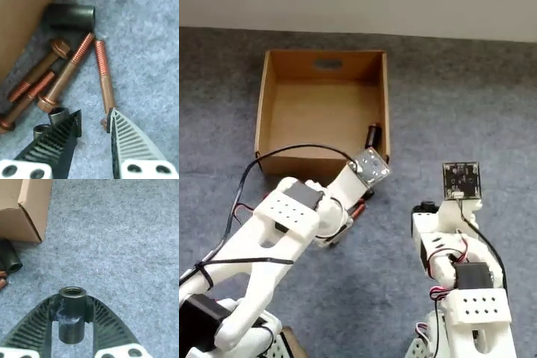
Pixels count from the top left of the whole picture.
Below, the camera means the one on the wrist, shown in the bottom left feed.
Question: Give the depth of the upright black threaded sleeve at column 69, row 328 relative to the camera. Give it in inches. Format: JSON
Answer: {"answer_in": 4.3}

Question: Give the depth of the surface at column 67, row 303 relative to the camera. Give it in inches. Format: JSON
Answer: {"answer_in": 4.2}

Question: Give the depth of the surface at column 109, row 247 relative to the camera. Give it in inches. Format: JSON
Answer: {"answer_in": 7.8}

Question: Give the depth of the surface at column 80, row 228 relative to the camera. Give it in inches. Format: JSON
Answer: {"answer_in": 8.2}

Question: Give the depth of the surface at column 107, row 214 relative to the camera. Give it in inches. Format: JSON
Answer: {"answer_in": 8.4}

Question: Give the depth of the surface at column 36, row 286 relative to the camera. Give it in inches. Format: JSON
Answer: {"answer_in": 7.4}

